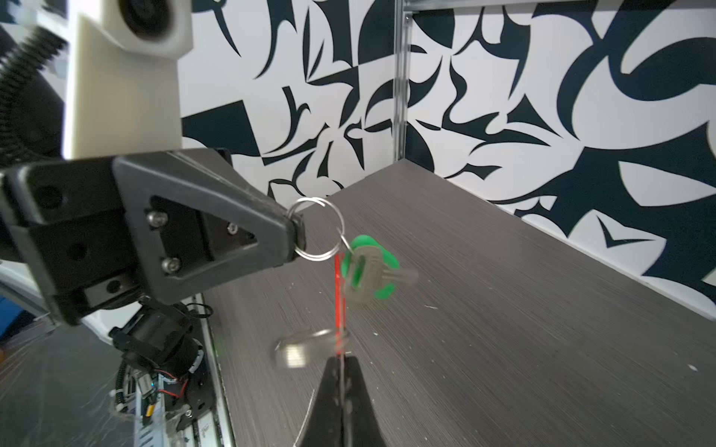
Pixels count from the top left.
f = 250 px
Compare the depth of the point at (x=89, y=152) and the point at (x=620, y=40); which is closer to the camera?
the point at (x=89, y=152)

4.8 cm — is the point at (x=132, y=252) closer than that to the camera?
no

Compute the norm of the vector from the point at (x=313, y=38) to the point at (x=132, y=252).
64.8 cm

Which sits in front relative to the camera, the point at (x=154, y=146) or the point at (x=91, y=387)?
the point at (x=154, y=146)

